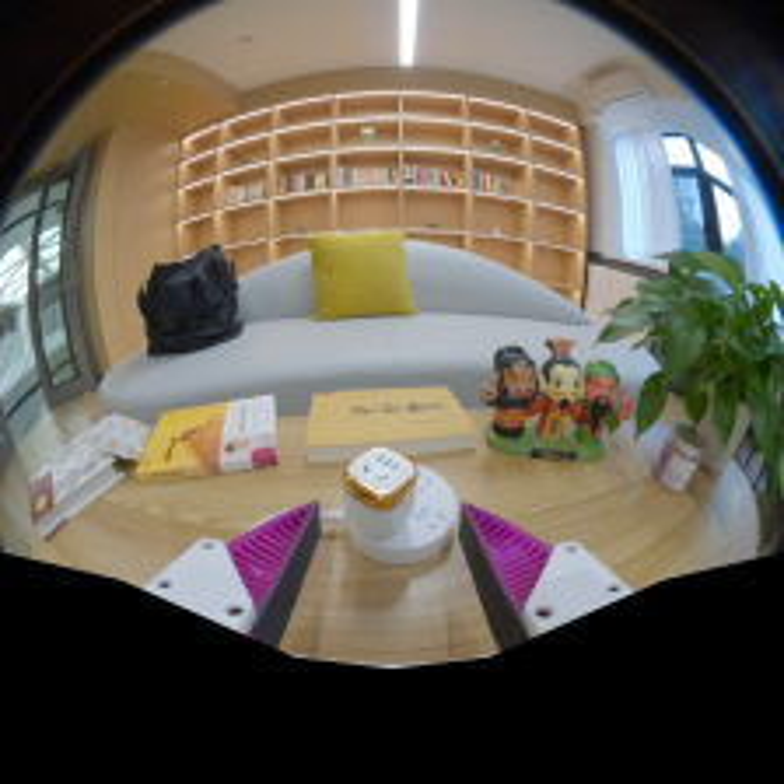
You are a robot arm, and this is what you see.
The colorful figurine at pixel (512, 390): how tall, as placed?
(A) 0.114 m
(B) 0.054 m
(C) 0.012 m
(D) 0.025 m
A

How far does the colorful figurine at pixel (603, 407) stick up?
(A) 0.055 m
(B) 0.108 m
B

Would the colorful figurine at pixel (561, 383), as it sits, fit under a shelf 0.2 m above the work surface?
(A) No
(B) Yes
B

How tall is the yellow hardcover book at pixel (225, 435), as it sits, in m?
0.020 m.

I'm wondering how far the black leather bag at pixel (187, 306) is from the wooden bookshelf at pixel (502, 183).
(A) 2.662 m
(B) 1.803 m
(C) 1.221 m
A

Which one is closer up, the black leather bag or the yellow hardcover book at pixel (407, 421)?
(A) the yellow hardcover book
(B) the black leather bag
A

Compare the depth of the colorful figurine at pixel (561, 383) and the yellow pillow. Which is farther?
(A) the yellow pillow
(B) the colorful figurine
A

